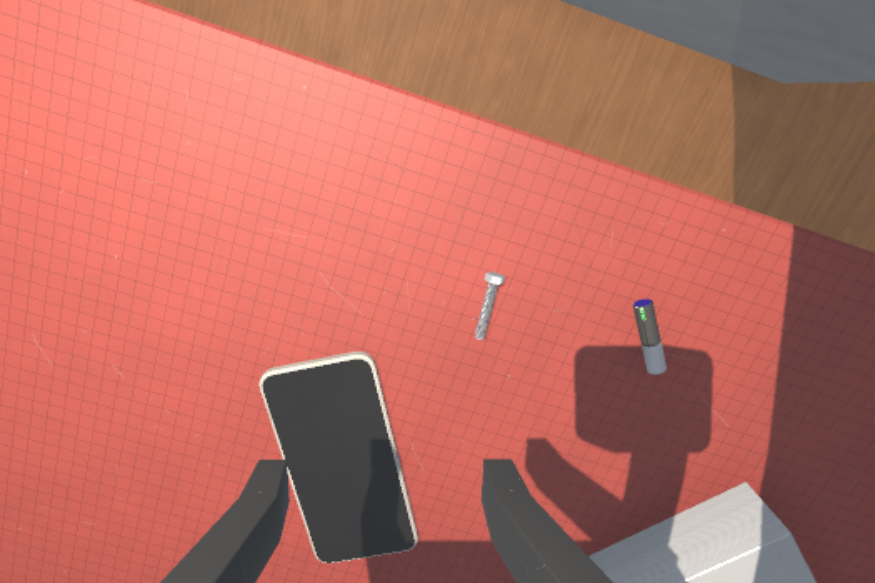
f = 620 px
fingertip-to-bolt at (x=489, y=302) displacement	Right 0.058 m; up 0.007 m; forward 0.162 m
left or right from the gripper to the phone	Left
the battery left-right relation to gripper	Right
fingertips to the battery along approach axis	0.157 m
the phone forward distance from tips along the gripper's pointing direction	0.164 m
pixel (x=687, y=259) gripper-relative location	Right 0.167 m; up 0.031 m; forward 0.166 m
